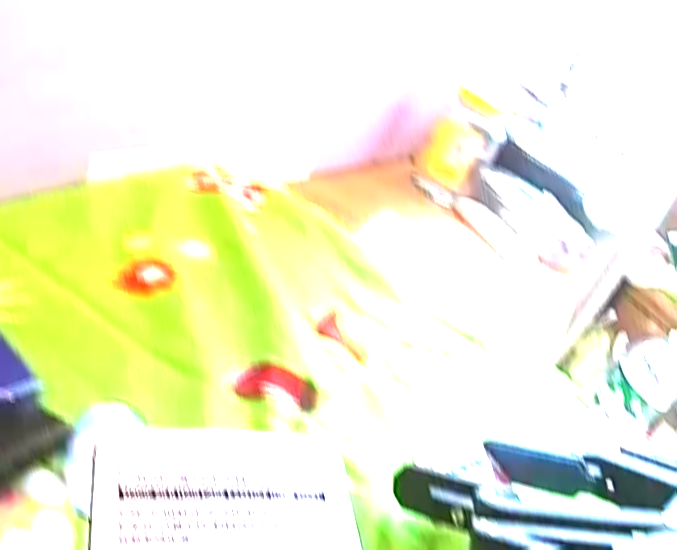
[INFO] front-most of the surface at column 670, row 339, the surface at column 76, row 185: The surface at column 76, row 185.
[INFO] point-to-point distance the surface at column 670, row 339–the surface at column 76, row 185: 212 cm.
